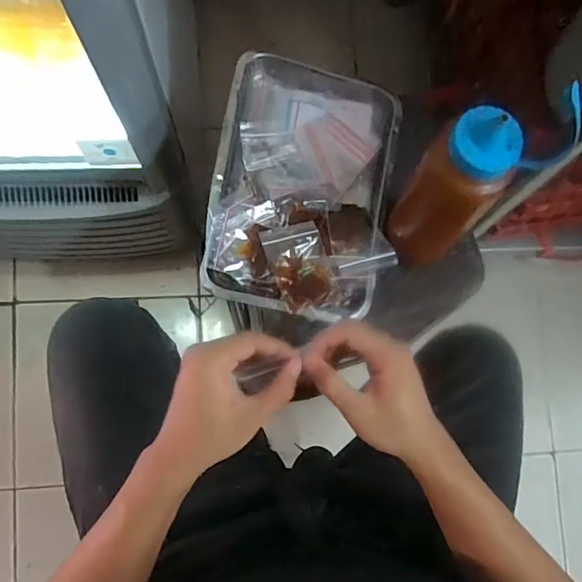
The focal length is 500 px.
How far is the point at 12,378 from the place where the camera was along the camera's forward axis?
1.053 m

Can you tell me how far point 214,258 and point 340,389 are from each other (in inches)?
9.51

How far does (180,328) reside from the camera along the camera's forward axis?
43.38 inches

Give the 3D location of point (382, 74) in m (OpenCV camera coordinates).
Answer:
(0.221, -0.514, 1.278)

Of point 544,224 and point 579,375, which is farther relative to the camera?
point 579,375

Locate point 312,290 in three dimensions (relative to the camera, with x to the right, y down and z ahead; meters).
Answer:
(0.024, 0.001, 0.563)

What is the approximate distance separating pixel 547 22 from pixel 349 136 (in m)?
0.429

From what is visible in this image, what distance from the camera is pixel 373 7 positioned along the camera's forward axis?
122.6cm

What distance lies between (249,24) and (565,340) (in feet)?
3.641

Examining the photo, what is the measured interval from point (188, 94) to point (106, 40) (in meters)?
0.608

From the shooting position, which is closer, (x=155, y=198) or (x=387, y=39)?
(x=155, y=198)

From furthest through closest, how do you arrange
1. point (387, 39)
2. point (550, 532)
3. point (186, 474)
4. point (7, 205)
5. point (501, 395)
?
point (387, 39) > point (550, 532) > point (7, 205) > point (501, 395) > point (186, 474)

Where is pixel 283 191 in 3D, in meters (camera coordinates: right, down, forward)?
(-0.009, -0.115, 0.610)

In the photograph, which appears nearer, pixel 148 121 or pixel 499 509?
pixel 499 509

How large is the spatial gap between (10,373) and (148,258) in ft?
1.294

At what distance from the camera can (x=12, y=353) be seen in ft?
3.494

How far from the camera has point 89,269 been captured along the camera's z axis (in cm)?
118.5

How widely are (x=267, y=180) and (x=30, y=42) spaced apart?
49.4 cm

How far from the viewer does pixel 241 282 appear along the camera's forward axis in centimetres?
57.4

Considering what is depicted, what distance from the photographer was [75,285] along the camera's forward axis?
116.8 centimetres

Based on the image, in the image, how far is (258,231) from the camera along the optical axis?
585 millimetres

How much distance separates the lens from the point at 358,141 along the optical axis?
25.25 inches

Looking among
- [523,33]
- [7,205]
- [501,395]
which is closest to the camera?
[501,395]
